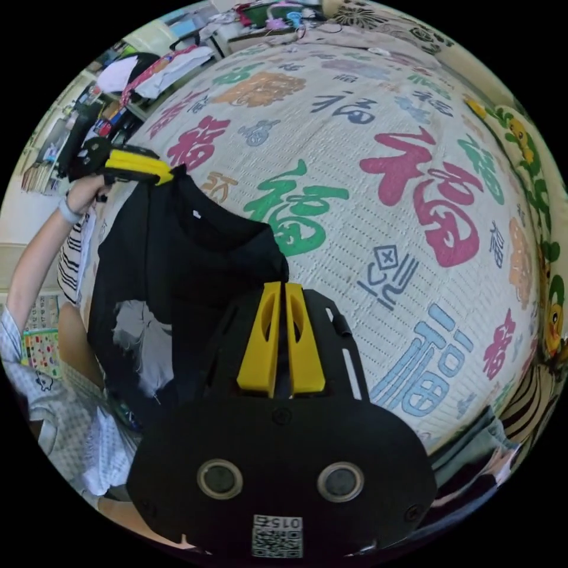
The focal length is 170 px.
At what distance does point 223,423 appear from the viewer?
0.042 metres

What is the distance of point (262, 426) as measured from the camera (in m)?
0.042

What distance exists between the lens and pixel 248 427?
41 mm

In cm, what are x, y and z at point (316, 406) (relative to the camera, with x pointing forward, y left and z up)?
(4.7, -1.2, -3.9)

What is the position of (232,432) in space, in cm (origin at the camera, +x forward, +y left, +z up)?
(4.0, 1.6, -4.5)

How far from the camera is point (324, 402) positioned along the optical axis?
1.91 inches

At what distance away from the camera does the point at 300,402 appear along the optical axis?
0.160 feet

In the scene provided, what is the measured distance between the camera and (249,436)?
3.9 centimetres

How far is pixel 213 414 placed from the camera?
1.73 inches

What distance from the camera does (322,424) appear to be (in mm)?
42

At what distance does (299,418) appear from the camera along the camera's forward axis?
0.044 metres
